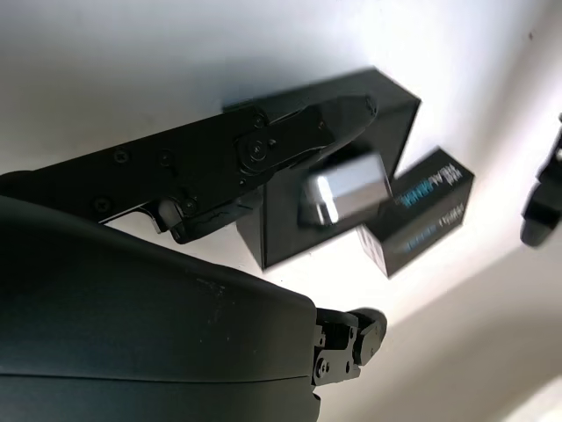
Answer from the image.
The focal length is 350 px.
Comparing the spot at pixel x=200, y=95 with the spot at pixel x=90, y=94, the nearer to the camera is the spot at pixel x=90, y=94.
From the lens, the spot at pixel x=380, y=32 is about 17 centimetres away.
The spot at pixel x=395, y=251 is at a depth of 29 centimetres.
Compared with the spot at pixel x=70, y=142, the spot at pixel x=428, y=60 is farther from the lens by 8 centimetres.
